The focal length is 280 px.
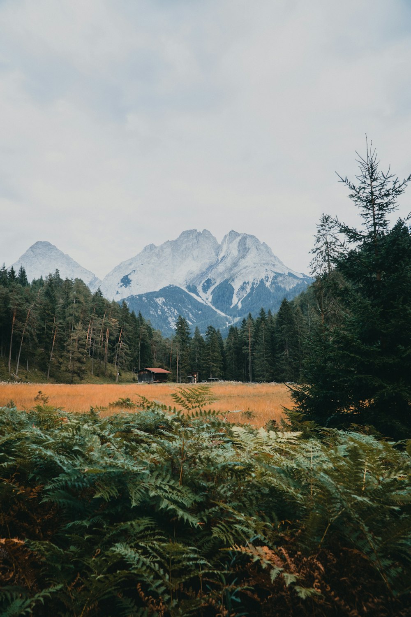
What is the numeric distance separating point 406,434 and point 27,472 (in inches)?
248

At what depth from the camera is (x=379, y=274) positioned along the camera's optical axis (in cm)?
671

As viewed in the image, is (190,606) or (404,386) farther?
(404,386)

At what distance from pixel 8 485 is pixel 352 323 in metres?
7.00

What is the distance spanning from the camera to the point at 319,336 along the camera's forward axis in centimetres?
744

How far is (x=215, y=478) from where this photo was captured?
2.34 m

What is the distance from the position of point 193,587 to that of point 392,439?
15.2 feet

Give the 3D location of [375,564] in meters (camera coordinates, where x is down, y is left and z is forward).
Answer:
(1.25, -0.83, 1.37)

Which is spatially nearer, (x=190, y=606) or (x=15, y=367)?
(x=190, y=606)

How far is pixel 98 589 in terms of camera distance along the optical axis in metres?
1.42

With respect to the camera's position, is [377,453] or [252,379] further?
[252,379]

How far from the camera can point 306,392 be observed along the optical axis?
7.61 m

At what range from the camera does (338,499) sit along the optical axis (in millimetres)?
1733

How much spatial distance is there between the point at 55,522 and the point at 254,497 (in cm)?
147

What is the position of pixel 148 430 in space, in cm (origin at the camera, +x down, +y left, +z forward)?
(193, 91, 444)

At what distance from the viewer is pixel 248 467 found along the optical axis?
97.9 inches

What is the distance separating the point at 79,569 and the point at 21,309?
56.2 meters

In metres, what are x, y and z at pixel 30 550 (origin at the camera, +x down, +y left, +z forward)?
(1.41, 1.02, 1.63)

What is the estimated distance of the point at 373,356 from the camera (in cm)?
612

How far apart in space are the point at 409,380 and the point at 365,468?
516 cm

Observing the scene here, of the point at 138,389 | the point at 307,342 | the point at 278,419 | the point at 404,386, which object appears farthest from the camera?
the point at 138,389

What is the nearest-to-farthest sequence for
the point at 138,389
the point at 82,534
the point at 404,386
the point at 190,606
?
the point at 190,606 → the point at 82,534 → the point at 404,386 → the point at 138,389

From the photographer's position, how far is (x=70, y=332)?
57.3 m
